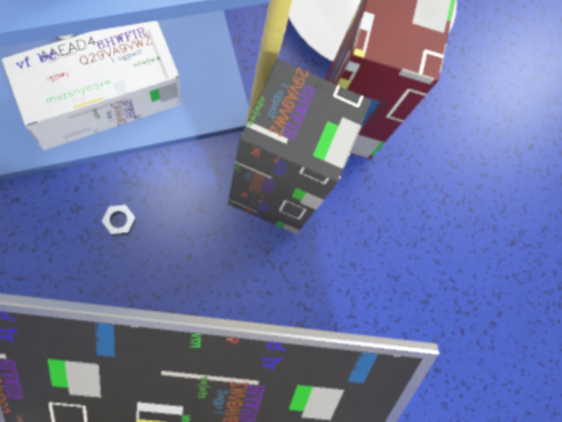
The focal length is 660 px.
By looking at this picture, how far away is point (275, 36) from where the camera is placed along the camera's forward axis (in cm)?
45.6

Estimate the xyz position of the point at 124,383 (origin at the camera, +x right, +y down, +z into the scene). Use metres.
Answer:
(-0.116, 0.128, 0.502)

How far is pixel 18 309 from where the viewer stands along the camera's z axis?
0.436m

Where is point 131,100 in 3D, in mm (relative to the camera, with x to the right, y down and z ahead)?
(-132, -98, 590)

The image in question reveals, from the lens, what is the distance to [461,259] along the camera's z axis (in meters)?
0.663

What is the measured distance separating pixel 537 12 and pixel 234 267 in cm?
44.7

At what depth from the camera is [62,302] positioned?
0.439 meters

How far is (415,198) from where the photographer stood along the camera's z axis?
0.672m

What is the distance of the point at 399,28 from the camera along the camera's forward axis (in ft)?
1.584

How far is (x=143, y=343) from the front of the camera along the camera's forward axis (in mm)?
460

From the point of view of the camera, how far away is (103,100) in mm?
567

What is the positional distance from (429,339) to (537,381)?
0.115 metres
